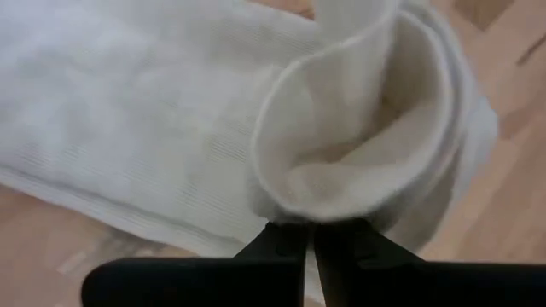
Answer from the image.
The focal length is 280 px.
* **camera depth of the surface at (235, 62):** 18.3 centimeters
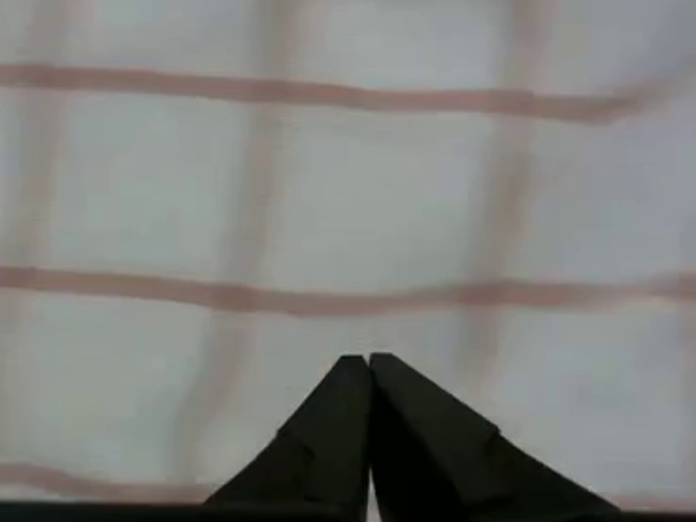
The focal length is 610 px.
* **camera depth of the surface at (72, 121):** 17.1 centimeters
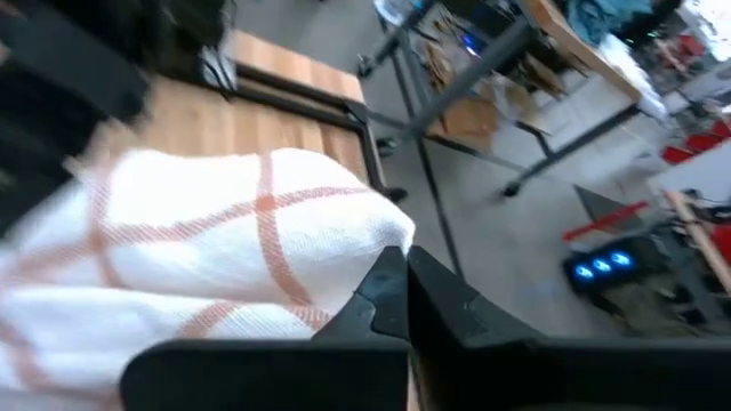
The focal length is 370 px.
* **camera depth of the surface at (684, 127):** 470.1 centimeters
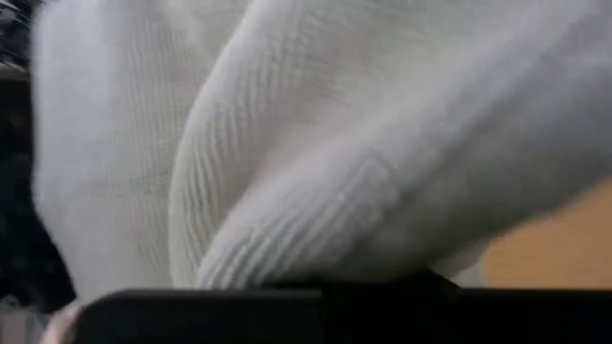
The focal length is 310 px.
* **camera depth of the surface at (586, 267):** 17.3 centimeters
